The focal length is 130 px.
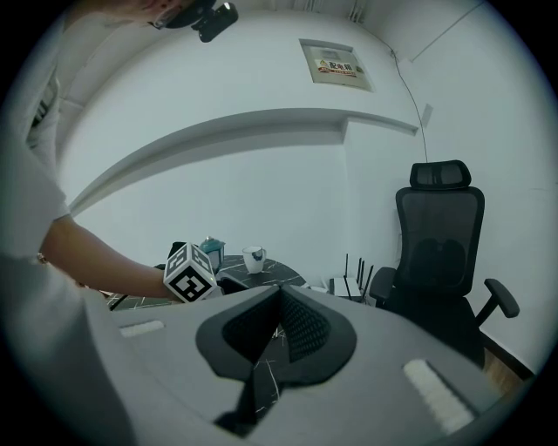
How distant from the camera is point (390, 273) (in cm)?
44.7

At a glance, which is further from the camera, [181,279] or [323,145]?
[323,145]

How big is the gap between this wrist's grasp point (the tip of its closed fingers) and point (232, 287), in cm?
23.6

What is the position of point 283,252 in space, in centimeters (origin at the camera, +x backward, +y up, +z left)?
(-81.8, -19.4, -1.8)

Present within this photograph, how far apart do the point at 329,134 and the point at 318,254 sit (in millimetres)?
784

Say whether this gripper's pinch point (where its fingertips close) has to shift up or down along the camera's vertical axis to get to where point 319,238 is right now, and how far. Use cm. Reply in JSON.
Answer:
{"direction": "down", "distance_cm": 5.3}

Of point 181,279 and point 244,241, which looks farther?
point 244,241

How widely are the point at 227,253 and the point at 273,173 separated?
0.579m

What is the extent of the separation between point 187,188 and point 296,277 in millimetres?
841

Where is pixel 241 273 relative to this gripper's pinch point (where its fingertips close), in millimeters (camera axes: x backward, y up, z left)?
(-379, -153, 146)

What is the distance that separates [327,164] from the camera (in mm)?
754

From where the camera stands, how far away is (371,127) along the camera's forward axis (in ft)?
2.039

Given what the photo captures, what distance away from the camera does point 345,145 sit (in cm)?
70.8

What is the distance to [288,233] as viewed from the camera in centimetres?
80.1

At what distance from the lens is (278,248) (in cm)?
81.3

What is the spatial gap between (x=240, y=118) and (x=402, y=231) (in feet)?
3.515

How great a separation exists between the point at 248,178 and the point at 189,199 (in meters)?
0.419

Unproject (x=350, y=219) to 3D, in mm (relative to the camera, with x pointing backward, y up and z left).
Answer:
(-797, 10, -454)

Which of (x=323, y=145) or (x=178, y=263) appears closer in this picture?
(x=178, y=263)

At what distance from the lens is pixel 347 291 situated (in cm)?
65.9

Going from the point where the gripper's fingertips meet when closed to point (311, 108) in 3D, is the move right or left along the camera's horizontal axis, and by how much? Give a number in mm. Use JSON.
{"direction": "right", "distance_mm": 168}

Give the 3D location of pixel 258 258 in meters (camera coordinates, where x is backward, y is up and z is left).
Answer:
(-0.464, -0.134, 0.082)

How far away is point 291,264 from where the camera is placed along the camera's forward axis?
82.9 cm

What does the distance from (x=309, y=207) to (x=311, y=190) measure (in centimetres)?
10.7

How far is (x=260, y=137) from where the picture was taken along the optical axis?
0.715 meters
